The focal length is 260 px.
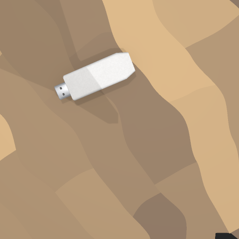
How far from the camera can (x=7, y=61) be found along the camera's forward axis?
0.471 feet

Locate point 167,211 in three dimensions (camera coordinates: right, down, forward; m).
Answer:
(0.030, 0.059, 0.170)

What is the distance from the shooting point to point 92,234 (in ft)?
0.561

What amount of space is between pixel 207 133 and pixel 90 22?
0.092 m

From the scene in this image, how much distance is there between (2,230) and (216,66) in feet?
0.544

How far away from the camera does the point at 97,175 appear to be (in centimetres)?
16.2

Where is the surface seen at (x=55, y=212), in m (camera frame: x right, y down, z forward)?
(-0.041, 0.060, 0.166)

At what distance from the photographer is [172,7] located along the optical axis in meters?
0.143

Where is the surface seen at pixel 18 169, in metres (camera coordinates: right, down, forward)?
(-0.062, 0.031, 0.158)

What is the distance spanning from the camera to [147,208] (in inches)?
6.65

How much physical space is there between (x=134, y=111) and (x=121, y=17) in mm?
52

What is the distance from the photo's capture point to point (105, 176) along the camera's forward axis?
0.533 feet

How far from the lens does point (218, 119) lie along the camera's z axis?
0.520 feet

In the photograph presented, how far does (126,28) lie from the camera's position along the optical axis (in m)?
0.144

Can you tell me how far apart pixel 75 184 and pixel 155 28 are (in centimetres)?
10.3

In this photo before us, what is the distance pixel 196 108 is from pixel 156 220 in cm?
7.6

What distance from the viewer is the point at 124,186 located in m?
0.165
